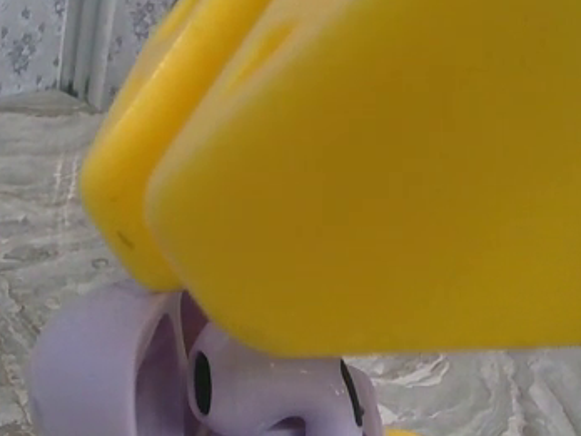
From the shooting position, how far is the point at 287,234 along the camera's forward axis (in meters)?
0.046

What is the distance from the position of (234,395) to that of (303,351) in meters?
0.017

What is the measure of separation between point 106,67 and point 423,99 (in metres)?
0.853

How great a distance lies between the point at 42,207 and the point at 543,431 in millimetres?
433

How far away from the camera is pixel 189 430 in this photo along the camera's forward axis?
6.8cm

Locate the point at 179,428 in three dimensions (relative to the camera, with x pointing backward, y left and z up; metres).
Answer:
(-0.067, 0.011, -0.022)

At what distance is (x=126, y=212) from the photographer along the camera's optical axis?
0.210 ft

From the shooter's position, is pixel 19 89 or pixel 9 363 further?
pixel 19 89

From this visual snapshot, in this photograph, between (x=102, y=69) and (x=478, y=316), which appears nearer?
(x=478, y=316)

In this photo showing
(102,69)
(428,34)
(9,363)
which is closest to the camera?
(428,34)

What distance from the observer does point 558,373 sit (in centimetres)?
55.0

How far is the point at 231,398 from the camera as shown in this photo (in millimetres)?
66

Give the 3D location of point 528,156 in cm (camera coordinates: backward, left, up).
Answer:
(-3.9, -1.4, 0.4)

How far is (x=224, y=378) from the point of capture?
66mm

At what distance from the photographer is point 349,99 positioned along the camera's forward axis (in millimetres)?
40

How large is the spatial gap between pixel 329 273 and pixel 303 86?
0.54 inches

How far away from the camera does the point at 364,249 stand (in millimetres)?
45

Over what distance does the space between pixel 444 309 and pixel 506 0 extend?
21 millimetres

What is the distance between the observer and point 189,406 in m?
0.069

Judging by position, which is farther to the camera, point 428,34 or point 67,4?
point 67,4

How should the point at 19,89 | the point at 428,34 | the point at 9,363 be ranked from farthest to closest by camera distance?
the point at 19,89 → the point at 9,363 → the point at 428,34

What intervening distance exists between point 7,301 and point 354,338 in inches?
17.28

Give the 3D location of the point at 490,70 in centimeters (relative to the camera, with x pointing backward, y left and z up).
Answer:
(-3.8, -1.1, 0.8)
